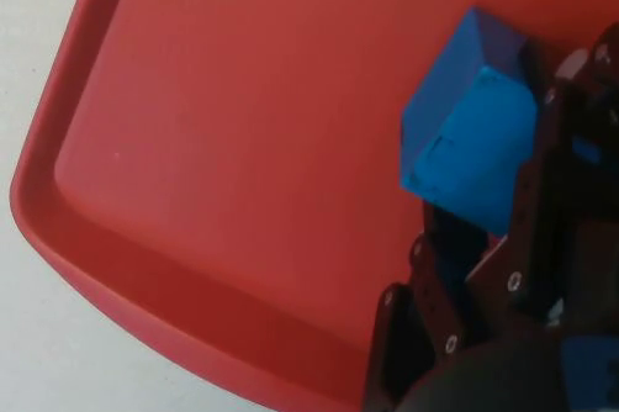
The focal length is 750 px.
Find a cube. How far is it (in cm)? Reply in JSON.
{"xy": [475, 138], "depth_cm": 23.1}
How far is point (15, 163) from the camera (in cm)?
31.5
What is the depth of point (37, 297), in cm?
36.1
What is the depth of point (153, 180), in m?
0.31
